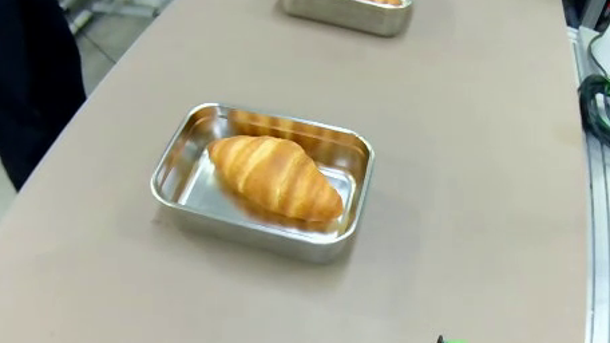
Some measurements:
Tell me how wide the croissant near 269,170 is.
(1) 190 mm
(2) 68 mm
(3) 114 mm
2

how far between the container near 189,189 and the croissant near 269,170
(1) 92 mm
(2) 180 mm
(3) 352 mm
1

How long is the croissant near 269,170, measured along its longest visible side?
(1) 297 mm
(2) 140 mm
(3) 66 mm
2

